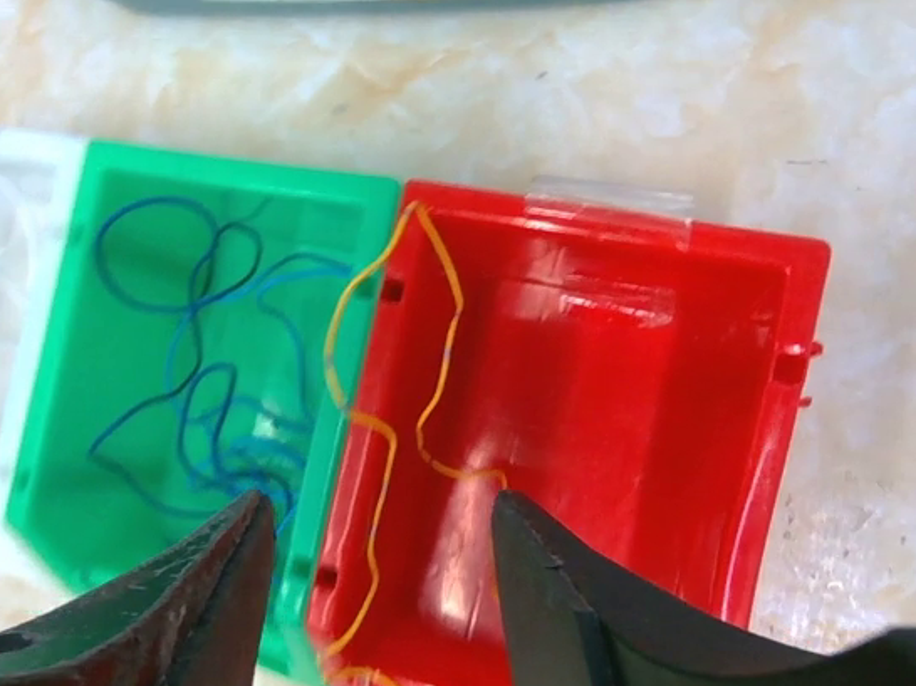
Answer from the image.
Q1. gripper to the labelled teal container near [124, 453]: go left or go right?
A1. Left

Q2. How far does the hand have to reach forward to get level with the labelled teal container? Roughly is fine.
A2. 9 cm

